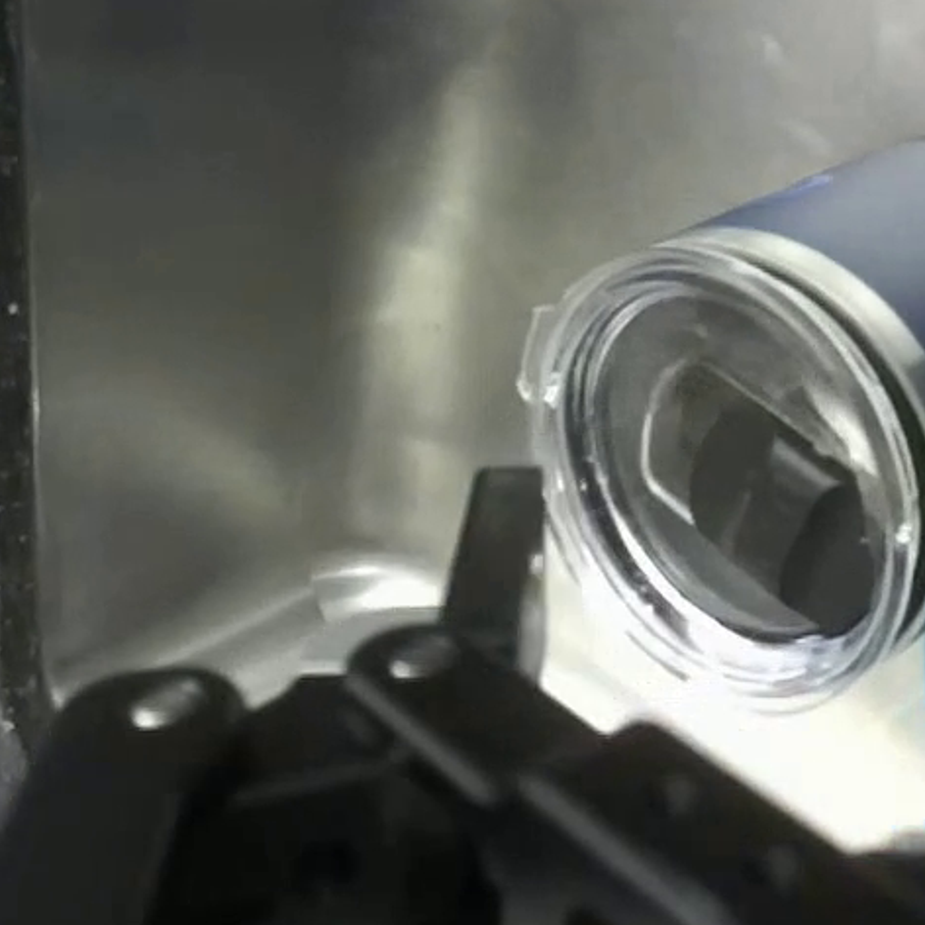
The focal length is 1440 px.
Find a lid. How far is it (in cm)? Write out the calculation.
Pixel: (741, 483)
Endpoints: (584, 281), (871, 664)
Size in the image = sqrt((871 - 584)**2 + (664 - 281)**2) = 479 px
Real size ~ 8.5 cm
Distance = focal length * real size / size in the image = 1440 * 8.5 / 479 = 25.6 cm
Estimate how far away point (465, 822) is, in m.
0.101
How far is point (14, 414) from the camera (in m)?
0.372
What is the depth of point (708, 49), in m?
0.358
